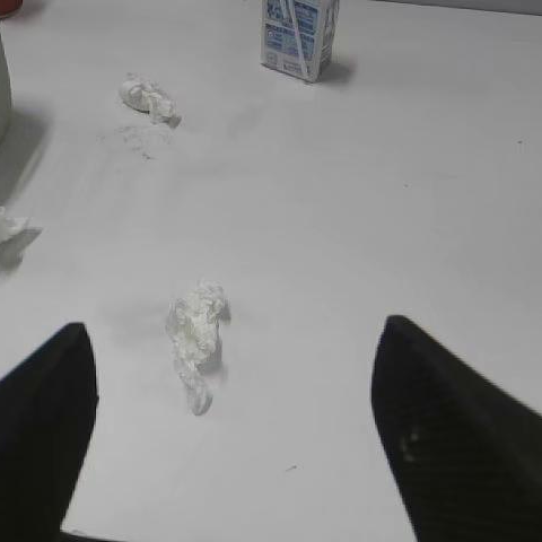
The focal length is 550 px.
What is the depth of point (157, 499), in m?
0.300
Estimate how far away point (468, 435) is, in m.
0.079
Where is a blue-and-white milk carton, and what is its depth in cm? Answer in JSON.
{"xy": [298, 36], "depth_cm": 50.4}
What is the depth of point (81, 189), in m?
0.444
